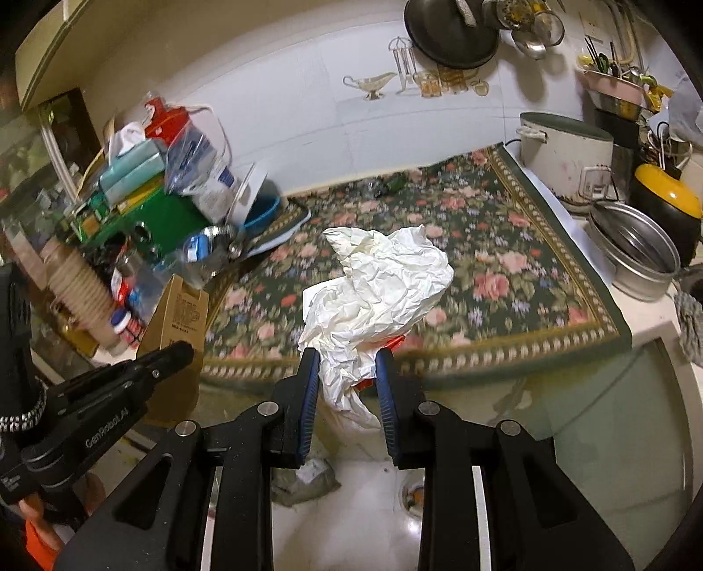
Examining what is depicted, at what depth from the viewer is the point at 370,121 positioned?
572 millimetres

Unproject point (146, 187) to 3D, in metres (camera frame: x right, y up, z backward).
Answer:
(-0.490, 0.256, -0.501)

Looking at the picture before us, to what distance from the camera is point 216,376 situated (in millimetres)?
367

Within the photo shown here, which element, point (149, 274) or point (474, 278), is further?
point (149, 274)

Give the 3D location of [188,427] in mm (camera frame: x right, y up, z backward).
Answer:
(-46, -41, -63)

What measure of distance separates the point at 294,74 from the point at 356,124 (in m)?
0.21

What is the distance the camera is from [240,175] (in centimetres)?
70.0

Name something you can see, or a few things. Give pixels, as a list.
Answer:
- rice cooker (567,167)

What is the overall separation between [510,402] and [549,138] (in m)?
0.48

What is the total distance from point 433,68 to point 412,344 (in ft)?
2.03

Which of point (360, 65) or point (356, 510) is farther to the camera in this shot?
point (356, 510)

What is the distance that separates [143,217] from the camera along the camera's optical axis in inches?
17.52

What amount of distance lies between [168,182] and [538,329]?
2.440 feet

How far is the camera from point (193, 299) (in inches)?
7.96

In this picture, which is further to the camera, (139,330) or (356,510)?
(356,510)

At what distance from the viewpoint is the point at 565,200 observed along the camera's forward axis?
0.39 metres

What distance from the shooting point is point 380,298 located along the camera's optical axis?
0.396ft

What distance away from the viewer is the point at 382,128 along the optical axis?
0.58 metres
